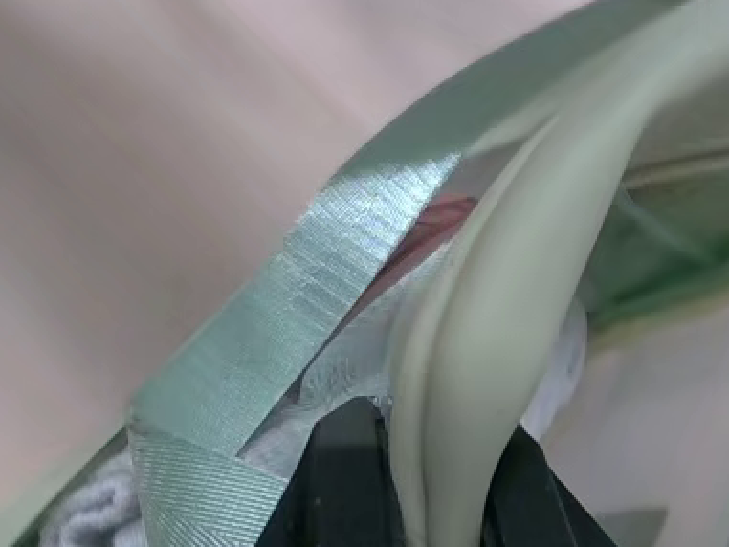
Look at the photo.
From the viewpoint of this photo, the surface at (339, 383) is 4.7 in away.
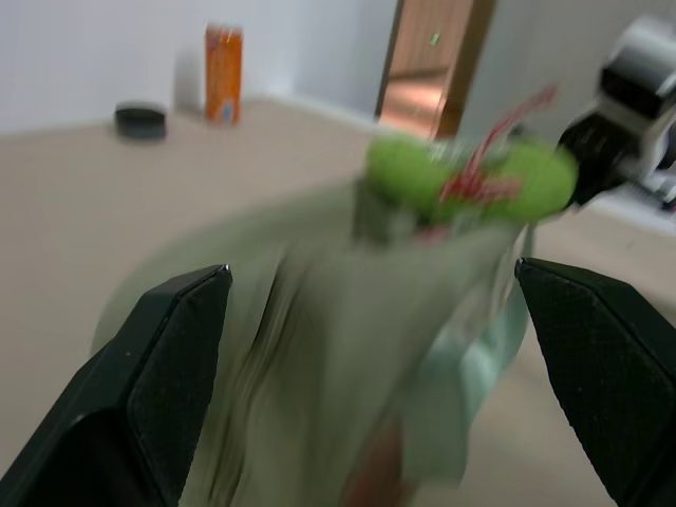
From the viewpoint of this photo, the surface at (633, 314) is 2.7 in away.
